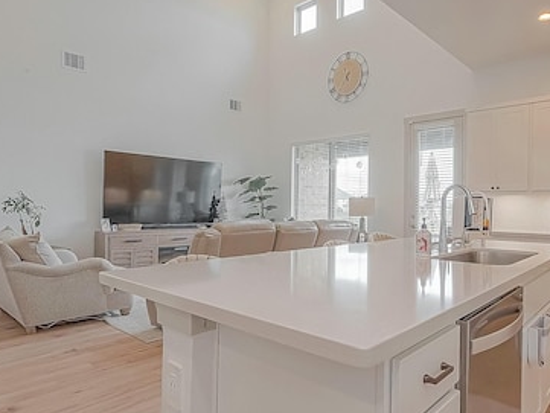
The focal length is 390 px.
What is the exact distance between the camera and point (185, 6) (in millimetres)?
7064

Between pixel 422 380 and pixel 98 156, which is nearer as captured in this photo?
pixel 422 380

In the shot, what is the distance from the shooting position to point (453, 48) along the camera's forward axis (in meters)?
4.20

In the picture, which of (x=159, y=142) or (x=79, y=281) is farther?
(x=159, y=142)

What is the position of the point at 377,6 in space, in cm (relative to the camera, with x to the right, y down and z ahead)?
(168, -322, 614)

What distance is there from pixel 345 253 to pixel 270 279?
0.78 m

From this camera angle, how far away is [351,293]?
1084 millimetres

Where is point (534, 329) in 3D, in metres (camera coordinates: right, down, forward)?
(1.11, 0.53, 1.51)

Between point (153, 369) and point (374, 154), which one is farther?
point (374, 154)

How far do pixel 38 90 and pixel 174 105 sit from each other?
185 centimetres

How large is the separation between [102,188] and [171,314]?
17.8 feet

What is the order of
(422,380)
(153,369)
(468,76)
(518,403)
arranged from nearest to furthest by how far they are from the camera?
(422,380) → (518,403) → (153,369) → (468,76)

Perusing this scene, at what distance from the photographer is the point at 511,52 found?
13.7ft

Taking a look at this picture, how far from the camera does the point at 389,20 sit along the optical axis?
5978mm

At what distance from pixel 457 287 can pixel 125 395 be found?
225cm

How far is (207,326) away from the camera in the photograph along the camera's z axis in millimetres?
1176

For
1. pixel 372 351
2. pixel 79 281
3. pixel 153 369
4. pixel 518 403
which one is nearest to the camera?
pixel 372 351

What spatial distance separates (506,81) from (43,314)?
558 centimetres

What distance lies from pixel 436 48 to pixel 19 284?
5.60 metres

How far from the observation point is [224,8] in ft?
24.7

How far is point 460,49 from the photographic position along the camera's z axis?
422cm

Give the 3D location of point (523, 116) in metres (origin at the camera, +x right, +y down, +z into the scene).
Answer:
(2.83, -1.03, 4.04)

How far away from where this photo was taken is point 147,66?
6.67 metres
